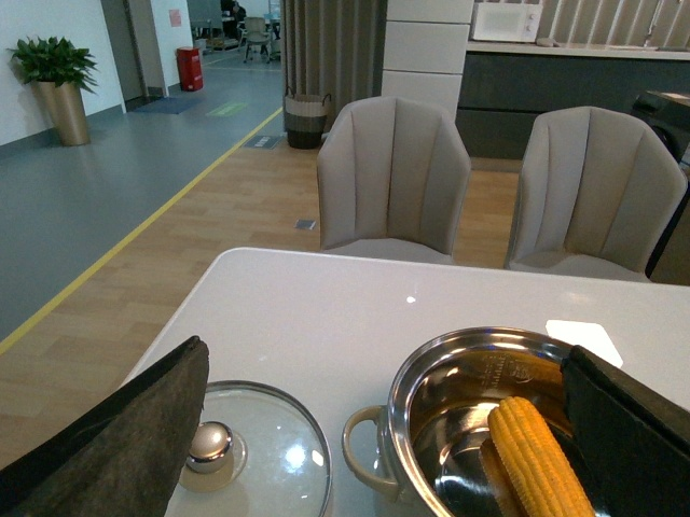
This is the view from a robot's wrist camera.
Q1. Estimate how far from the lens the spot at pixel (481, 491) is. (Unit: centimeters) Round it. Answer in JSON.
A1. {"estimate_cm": 40}

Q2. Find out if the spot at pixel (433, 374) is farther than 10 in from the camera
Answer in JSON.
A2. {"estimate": true}

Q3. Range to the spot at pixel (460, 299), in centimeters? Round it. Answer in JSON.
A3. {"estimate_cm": 74}

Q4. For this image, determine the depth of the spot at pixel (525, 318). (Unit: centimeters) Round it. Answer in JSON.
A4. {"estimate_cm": 70}

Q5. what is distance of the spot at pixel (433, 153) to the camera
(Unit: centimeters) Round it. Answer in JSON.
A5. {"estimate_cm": 137}

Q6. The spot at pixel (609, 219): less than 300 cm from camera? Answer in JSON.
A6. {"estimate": true}

